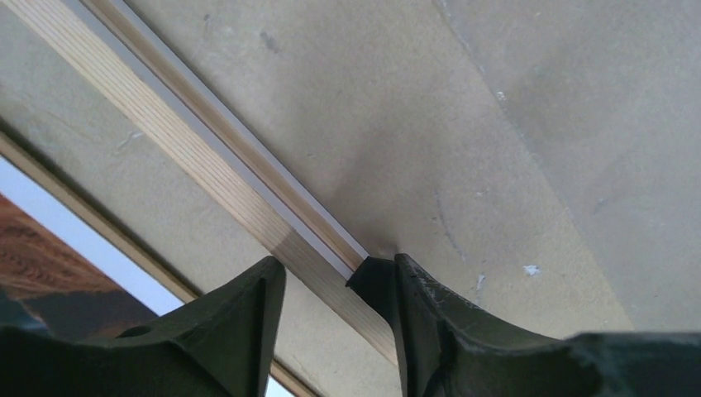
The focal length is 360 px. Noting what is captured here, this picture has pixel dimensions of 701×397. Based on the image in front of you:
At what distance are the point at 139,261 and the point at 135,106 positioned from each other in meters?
0.08

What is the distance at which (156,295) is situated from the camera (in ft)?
0.54

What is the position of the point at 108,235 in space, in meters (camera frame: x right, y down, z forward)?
(-0.108, 0.015, 0.154)

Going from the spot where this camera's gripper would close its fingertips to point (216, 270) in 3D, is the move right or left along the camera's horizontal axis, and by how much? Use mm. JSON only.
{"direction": "left", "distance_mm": 56}

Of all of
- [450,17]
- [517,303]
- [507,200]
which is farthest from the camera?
[517,303]

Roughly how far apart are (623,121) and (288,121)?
11.8 centimetres

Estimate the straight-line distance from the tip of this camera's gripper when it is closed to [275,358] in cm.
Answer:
7.5

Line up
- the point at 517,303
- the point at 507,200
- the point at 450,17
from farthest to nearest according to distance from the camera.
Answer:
the point at 517,303 > the point at 507,200 > the point at 450,17

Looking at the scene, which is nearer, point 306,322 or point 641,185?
point 641,185

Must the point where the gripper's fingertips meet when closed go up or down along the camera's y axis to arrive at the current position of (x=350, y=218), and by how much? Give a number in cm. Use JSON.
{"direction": "up", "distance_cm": 1.8}

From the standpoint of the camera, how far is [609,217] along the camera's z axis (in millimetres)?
137

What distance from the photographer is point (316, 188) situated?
141 millimetres

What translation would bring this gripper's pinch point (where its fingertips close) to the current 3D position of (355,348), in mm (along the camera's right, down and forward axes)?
(7, 48, 28)

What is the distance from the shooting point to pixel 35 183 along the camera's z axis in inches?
5.66

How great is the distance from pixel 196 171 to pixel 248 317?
0.06 metres

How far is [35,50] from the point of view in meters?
0.13

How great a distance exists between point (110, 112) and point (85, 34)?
1.28 inches

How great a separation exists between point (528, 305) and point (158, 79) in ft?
0.57

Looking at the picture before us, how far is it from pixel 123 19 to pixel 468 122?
0.401 ft

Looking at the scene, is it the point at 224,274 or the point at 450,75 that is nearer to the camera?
the point at 450,75

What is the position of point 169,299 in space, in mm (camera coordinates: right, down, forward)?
(-88, 46, 166)

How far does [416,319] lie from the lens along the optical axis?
0.09m

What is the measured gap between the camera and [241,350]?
0.09m

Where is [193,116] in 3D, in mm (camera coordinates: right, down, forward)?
(-56, -29, 121)

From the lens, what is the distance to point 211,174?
122mm

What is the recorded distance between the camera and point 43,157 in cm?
14.4
